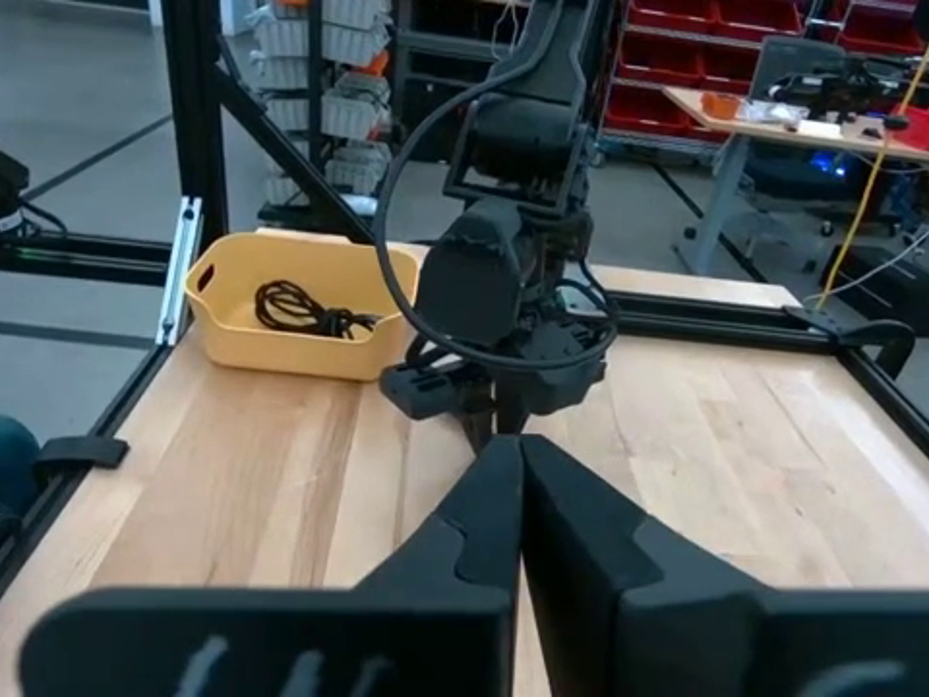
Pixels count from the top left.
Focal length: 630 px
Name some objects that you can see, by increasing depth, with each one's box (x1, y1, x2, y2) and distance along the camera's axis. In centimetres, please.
yellow plastic bin: [186, 234, 420, 381]; 58.9 cm
coiled black cable: [255, 281, 379, 339]; 59.6 cm
black office chair: [741, 37, 867, 273]; 284.1 cm
red storage bin: [836, 10, 923, 54]; 361.6 cm
red storage bin: [703, 46, 759, 95]; 372.8 cm
red storage bin: [617, 33, 704, 87]; 373.0 cm
red storage bin: [604, 85, 689, 136]; 390.7 cm

